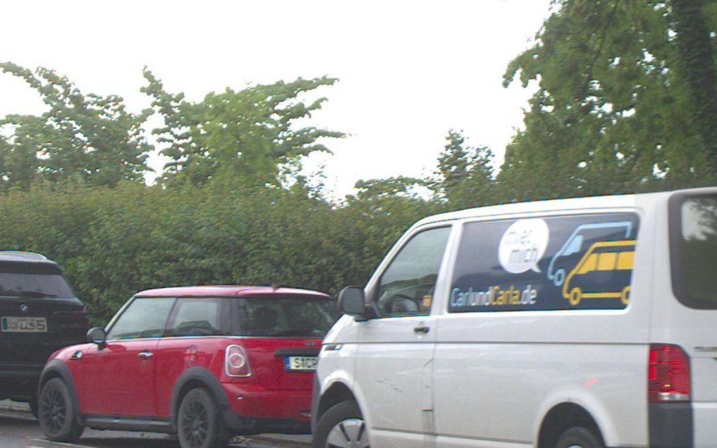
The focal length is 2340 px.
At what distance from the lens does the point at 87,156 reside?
36898 millimetres

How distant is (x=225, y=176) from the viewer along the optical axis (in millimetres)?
30122

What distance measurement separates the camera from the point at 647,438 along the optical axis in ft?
41.7

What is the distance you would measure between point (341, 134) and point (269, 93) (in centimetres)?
467

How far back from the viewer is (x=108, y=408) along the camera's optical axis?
20338 mm

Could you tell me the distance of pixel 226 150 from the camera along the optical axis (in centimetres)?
3036

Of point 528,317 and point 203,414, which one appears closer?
point 528,317

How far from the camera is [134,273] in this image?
27975 mm

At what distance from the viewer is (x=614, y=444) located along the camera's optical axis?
12.7 meters

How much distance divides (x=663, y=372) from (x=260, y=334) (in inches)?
258

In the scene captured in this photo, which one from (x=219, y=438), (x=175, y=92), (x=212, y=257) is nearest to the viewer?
(x=219, y=438)

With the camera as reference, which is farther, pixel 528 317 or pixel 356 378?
pixel 356 378

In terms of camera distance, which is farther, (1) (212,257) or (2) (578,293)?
(1) (212,257)

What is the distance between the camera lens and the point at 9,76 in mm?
37661

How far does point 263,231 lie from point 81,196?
10.3m

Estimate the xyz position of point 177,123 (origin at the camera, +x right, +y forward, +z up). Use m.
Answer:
(-3.01, 38.89, 1.66)

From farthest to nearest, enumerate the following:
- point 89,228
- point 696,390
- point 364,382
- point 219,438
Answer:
1. point 89,228
2. point 219,438
3. point 364,382
4. point 696,390

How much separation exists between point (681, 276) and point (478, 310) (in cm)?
212

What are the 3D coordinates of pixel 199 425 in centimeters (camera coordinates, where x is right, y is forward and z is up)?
(-130, 1896, -163)

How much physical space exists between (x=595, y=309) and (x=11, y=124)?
76.1ft

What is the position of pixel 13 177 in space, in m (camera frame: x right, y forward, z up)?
(-5.33, 35.99, 0.71)

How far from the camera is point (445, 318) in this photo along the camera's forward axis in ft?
48.9

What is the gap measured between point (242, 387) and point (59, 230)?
1156 cm
